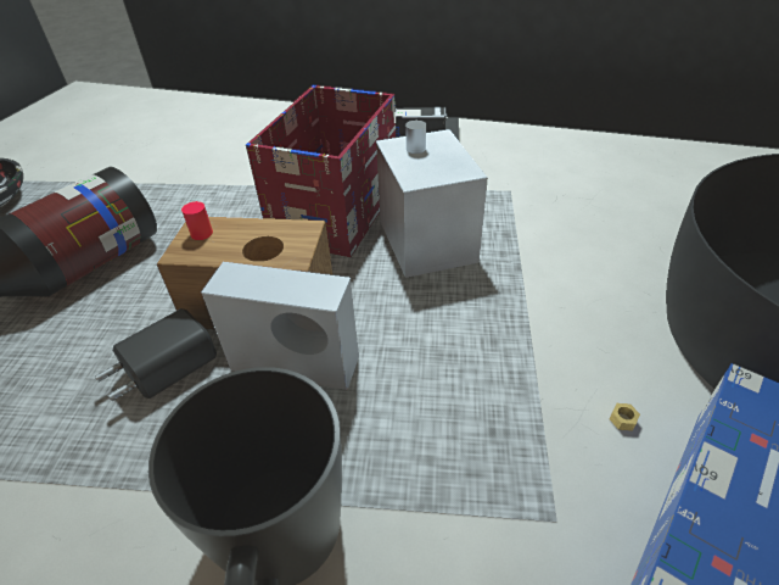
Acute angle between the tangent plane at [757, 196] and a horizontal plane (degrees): 86
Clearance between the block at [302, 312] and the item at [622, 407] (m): 0.147
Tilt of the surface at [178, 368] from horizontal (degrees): 90
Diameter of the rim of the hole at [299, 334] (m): 0.033
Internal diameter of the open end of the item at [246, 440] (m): 0.069
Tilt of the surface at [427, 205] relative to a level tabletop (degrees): 90
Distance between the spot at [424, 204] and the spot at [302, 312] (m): 0.120
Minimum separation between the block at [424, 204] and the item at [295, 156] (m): 0.005
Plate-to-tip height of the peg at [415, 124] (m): 0.018
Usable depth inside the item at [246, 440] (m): 0.072
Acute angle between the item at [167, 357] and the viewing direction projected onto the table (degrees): 48
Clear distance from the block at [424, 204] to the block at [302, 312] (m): 0.080
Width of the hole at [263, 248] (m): 0.025
